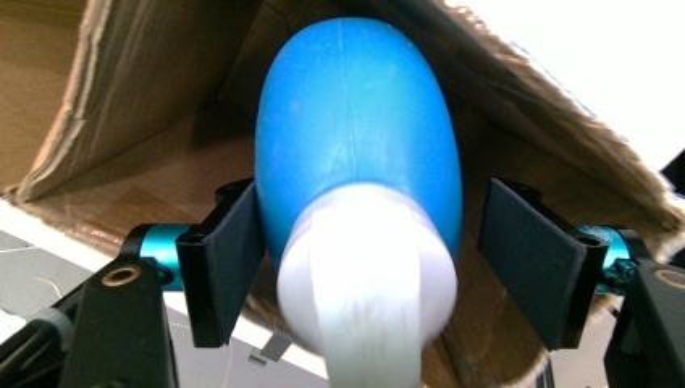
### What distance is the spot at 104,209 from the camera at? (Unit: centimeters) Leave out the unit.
9.8

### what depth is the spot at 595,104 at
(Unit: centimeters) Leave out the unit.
24.0

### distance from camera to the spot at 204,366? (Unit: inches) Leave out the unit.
14.2

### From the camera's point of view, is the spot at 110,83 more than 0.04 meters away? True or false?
true

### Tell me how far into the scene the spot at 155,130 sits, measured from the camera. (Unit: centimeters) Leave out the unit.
14.4

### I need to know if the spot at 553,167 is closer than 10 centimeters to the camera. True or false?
false

